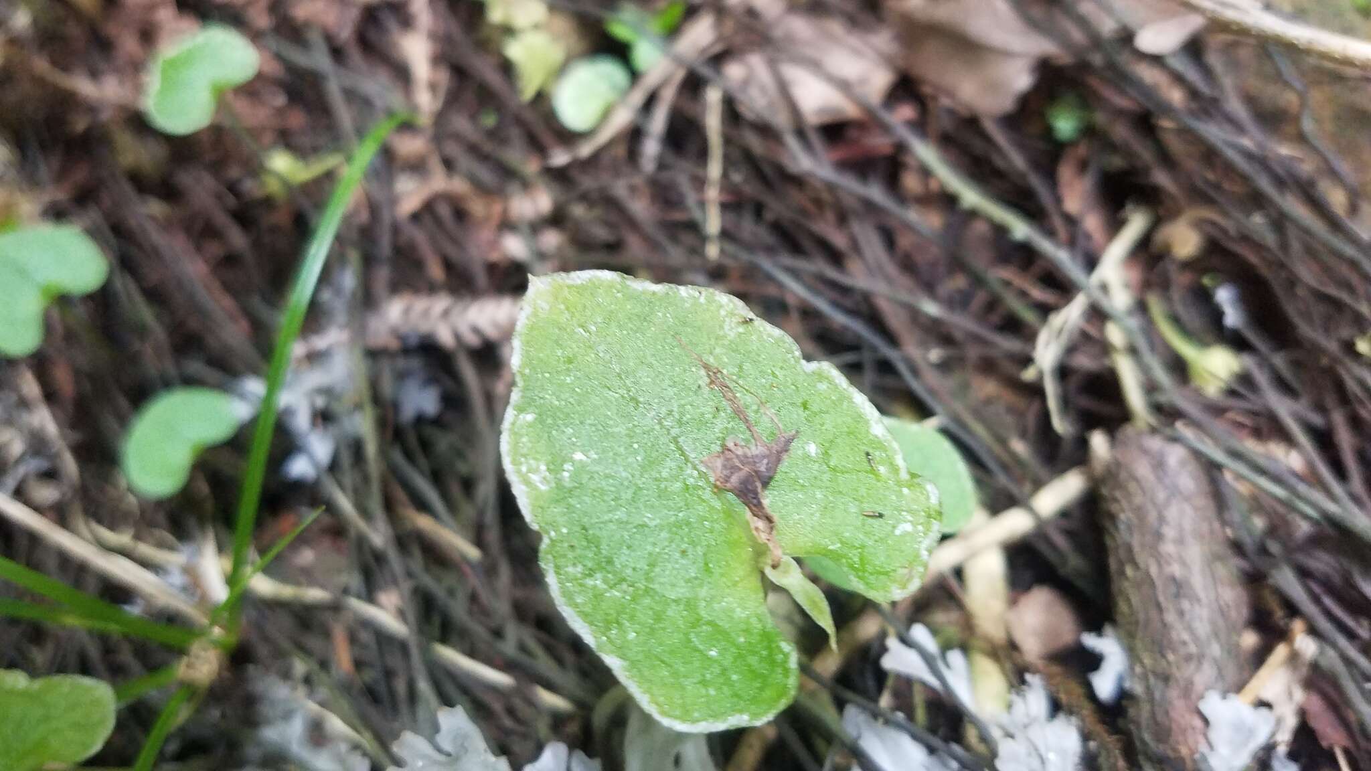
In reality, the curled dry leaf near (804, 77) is 10 millimeters wide.
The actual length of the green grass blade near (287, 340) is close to 37 millimeters.
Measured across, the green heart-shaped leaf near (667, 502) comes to 25 millimeters.
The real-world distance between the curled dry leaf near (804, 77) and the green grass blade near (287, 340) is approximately 50 millimeters.
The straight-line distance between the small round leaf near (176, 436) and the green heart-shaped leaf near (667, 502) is 40 millimeters.
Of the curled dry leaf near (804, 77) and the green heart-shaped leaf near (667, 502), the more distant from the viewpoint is the curled dry leaf.
